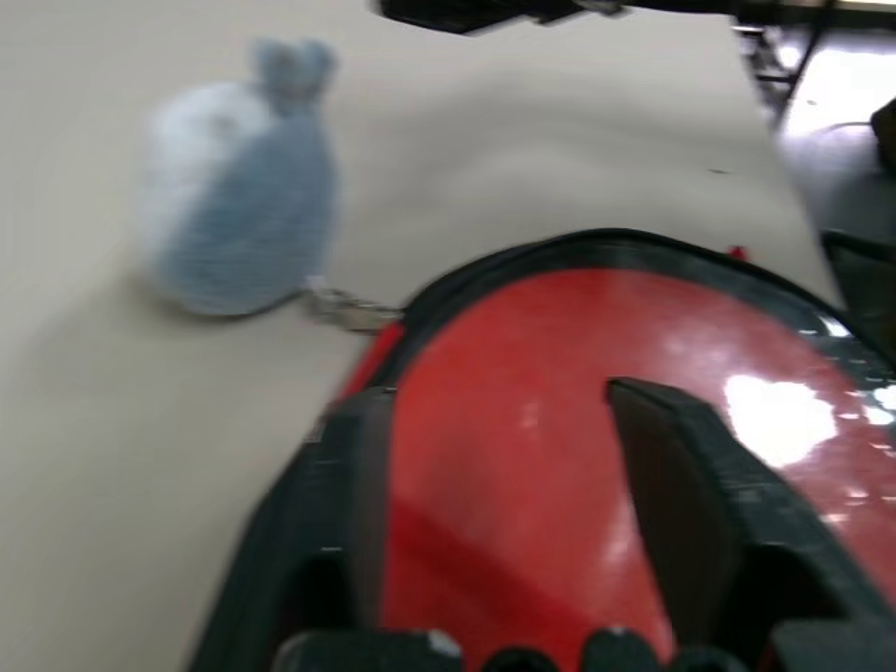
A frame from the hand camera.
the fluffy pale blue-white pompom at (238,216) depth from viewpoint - 17.2 centimetres
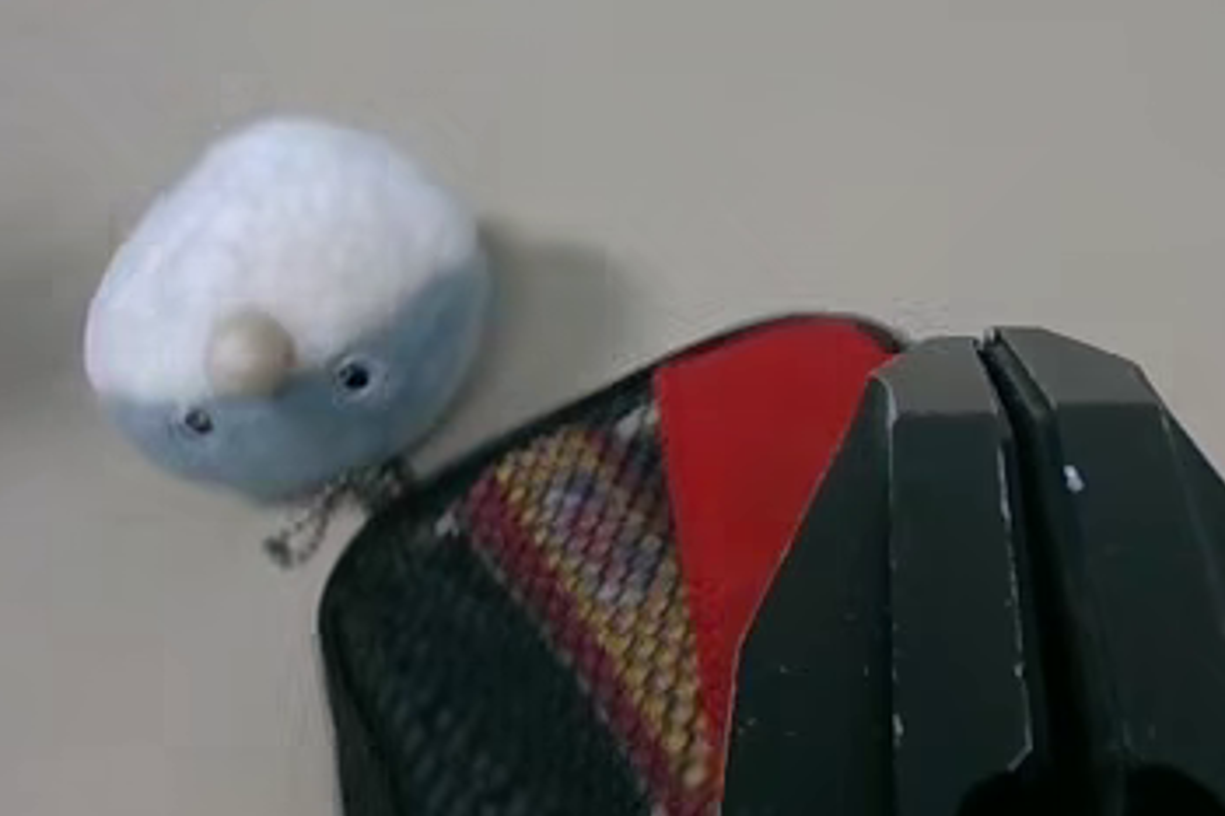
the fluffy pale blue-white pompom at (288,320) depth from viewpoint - 24.6 centimetres
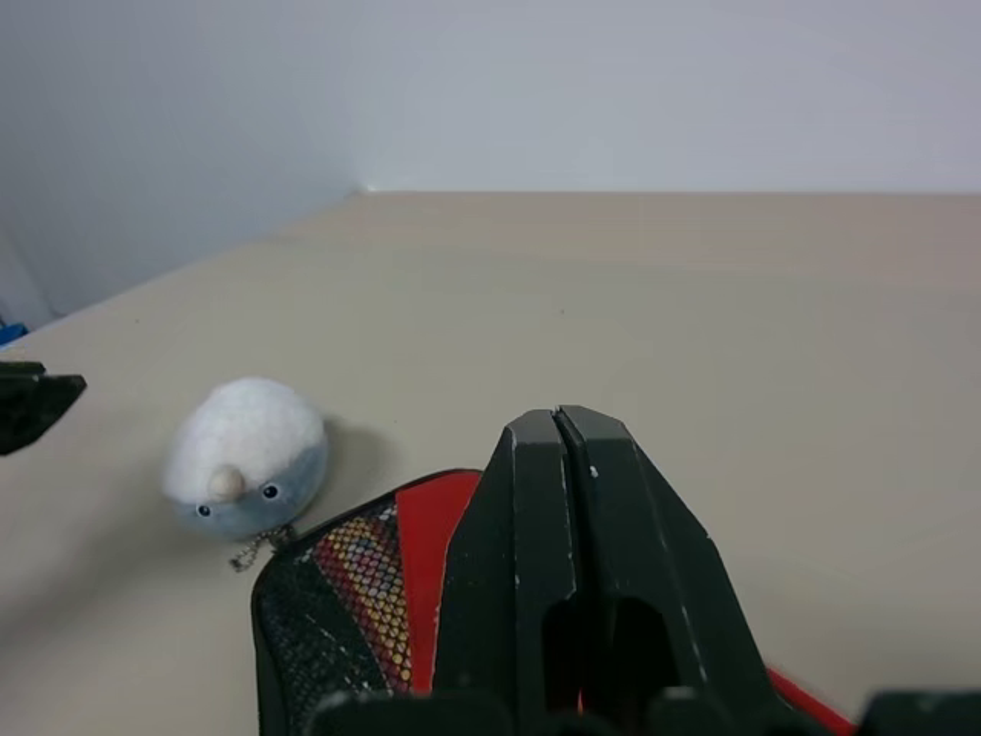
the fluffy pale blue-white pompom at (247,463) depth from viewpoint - 26.2 centimetres
